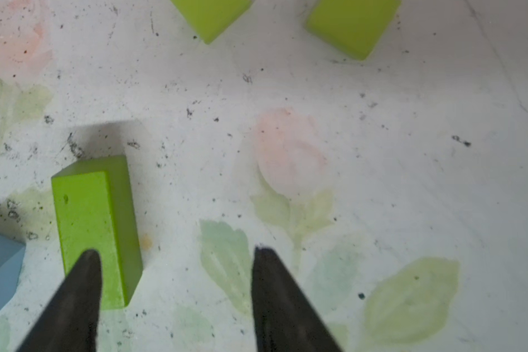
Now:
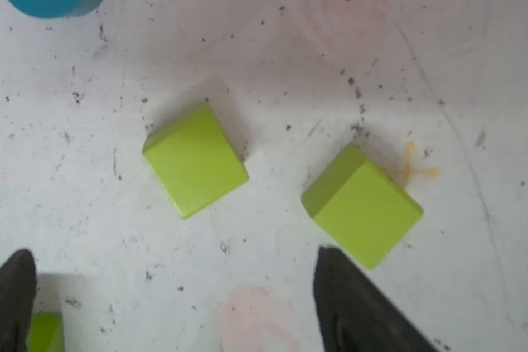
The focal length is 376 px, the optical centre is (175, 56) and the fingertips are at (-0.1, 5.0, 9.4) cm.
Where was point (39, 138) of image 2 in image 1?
[95, 14]
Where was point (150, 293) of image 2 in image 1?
[192, 127]
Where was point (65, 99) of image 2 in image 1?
out of view
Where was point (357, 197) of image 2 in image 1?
out of view
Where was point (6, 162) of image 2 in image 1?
[74, 37]
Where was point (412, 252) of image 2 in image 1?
[410, 55]
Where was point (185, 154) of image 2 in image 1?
out of view
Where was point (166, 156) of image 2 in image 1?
out of view
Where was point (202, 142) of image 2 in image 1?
out of view
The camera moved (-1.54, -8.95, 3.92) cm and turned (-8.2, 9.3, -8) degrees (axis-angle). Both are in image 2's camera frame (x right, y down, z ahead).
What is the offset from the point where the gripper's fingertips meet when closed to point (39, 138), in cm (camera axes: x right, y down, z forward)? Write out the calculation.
In image 1: (95, 14)
Lens distortion: small
With the camera's turn undone = (95, 14) rotated by (8.2, -9.3, 8) degrees = (36, -61)
Disparity in y = -61 - 138 = -199 px
Pixels from centre = -61 - 56 = -117 px
Depth = (focal length * move down - pixels from centre * move ahead) / disparity = (376 * (-8.95) - (-117) * 3.92) / (-199) = (-3365.2 - (-458.64)) / (-199) = -2906.56 / (-199) = 14.6 cm
Right of the camera ≈ -5.3 cm
Down from the camera ≈ 2.9 cm
From the fingertips = (right, down, depth) - fingertips = (-5.3, 2.9, 14.6) - (-0.1, 5.0, 9.4) = (-5.2, -2.1, 5.2) cm
Would closing now pinch that exact spot? no
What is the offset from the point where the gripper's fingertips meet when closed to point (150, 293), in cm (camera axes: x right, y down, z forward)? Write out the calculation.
In image 1: (192, 127)
Lens distortion: small
With the camera's turn undone = (192, 127) rotated by (8.2, -9.3, 8) degrees = (125, 70)
Disparity in y = 70 - 293 = -223 px
Pixels from centre = 70 - 56 = 14 px
Depth = (focal length * move down - pixels from centre * move ahead) / disparity = (376 * (-8.95) - 14 * 3.92) / (-223) = (-3365.2 - 54.88) / (-223) = -3420.08 / (-223) = 15.3 cm
Right of the camera ≈ -1.0 cm
Down from the camera ≈ 9.0 cm
From the fingertips = (right, down, depth) - fingertips = (-1.0, 9.0, 15.3) - (-0.1, 5.0, 9.4) = (-0.9, 4.0, 5.9) cm
Would closing now pinch that exact spot? no
